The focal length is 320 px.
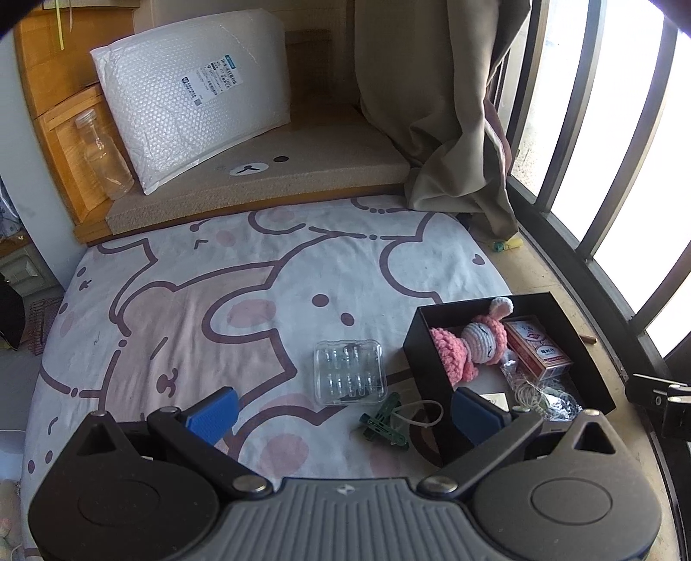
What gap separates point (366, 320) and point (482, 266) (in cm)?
22.1

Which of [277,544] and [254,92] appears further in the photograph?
[254,92]

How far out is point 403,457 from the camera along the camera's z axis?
0.284 m

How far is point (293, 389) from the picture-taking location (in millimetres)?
325

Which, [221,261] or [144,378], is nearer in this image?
[144,378]

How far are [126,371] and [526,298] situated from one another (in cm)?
49.3

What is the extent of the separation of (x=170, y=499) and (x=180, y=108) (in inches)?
24.44

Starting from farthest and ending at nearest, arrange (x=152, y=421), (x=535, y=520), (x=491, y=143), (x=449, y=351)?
(x=491, y=143)
(x=449, y=351)
(x=152, y=421)
(x=535, y=520)

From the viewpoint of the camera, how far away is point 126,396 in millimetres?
303

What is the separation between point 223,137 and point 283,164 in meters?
0.165

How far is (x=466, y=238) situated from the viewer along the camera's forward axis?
1.662 feet

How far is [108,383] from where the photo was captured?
31.1 cm

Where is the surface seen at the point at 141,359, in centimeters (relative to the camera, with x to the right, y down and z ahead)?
(-24.7, 5.4, 33.6)

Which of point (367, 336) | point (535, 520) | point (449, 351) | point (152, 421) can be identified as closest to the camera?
point (535, 520)

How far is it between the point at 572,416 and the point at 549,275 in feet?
1.149

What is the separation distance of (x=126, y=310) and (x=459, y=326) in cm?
44.1

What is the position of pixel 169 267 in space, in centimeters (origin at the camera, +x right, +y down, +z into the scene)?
(-26.5, -7.2, 43.6)

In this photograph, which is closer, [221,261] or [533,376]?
[533,376]

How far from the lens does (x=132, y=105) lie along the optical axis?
37.1 cm

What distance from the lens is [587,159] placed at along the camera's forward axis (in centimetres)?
35.6

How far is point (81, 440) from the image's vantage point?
2.50 inches

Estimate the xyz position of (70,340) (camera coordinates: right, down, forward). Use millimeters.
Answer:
(-403, 37, 346)

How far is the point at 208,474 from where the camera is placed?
63mm
